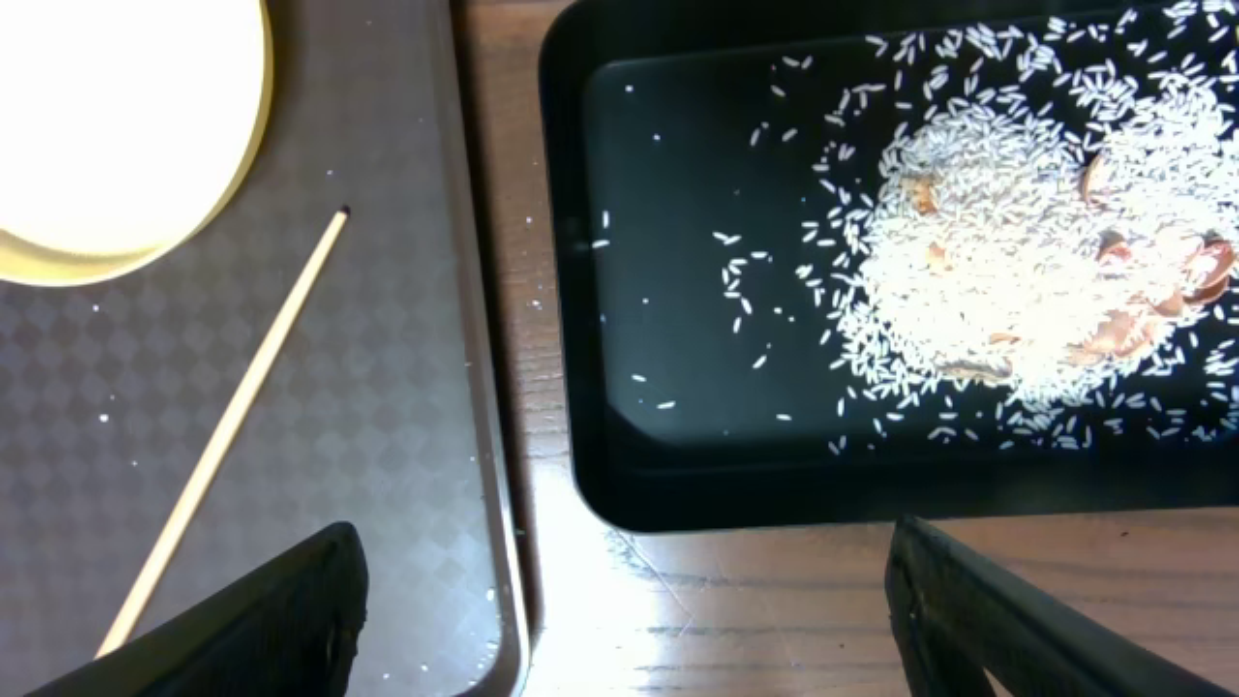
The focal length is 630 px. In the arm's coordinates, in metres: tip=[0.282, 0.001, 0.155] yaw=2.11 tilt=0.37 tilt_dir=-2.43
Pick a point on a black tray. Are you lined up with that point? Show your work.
Black tray: pixel (699, 465)
Going straight down, the gripper lands at: (642, 403)
Error right in the picture ≈ 0.024 m
Error up in the picture ≈ -0.026 m
Picture right, in the arm's axes = (cos(yaw), sin(yaw)) = (cos(2.11), sin(2.11)) = (-0.513, 0.858)
Picture up, in the arm's axes = (-sin(yaw), cos(yaw)) = (-0.858, -0.513)
Move = error right × picture right + error up × picture up = 0.024 × (-0.513, 0.858) + (-0.026) × (-0.858, -0.513) = (0.010, 0.034) m
Goal = tip + move = (0.282, 0.001) + (0.010, 0.034) = (0.292, 0.035) m
Distance to move = √(0.010² + 0.034²) = 0.035 m
Lined up (within 0.02 m)? 0.035 ≥ 0.02, so no
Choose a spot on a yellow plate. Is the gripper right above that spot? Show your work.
Yellow plate: pixel (136, 76)
Going straight down, the gripper lands at: (642, 403)
Error right in the picture ≈ -0.211 m
Error up in the picture ≈ 0.136 m
Picture right, in the arm's axes = (cos(yaw), sin(yaw)) = (cos(2.11), sin(2.11)) = (-0.513, 0.858)
Picture up, in the arm's axes = (-sin(yaw), cos(yaw)) = (-0.858, -0.513)
Move = error right × picture right + error up × picture up = -0.211 × (-0.513, 0.858) + 0.136 × (-0.858, -0.513) = (-0.008, -0.251) m
Goal = tip + move = (0.282, 0.001) + (-0.008, -0.251) = (0.274, -0.250) m
Distance to move = √((-0.008)² + (-0.251)²) = 0.251 m
Lined up (within 0.02 m)? 0.251 ≥ 0.02, so no
